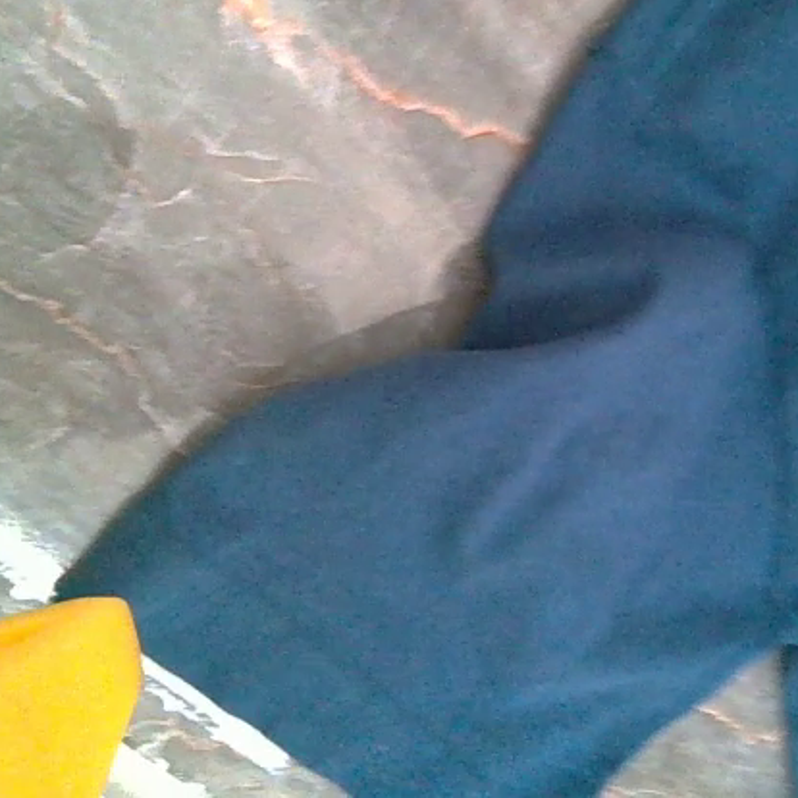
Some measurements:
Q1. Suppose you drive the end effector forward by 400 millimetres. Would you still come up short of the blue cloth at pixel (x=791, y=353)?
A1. no

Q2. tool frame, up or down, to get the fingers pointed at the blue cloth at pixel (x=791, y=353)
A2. down

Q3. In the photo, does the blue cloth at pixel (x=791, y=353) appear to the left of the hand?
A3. no

